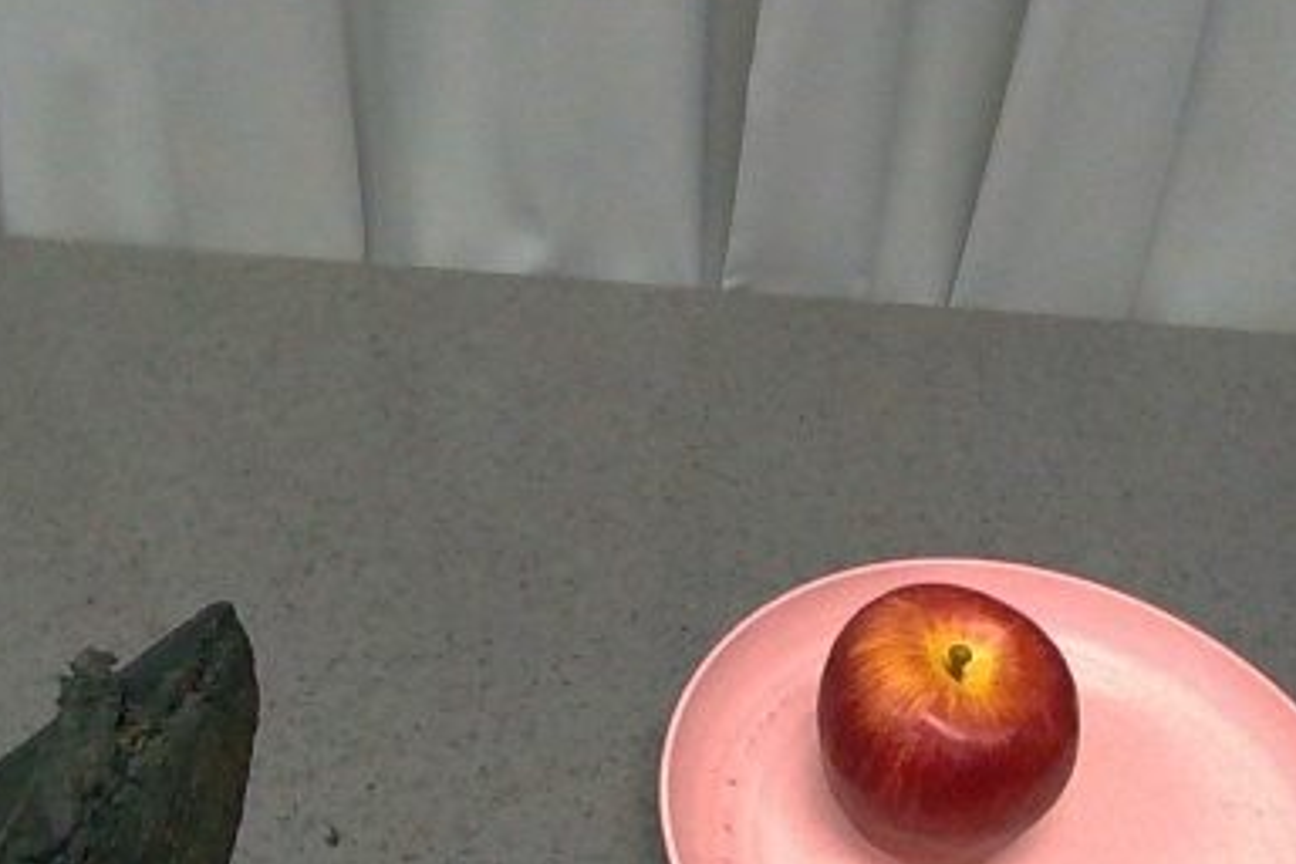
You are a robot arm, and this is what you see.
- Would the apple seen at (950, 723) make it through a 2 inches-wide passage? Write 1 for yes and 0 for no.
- 0
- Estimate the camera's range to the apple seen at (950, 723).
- 15.3 inches
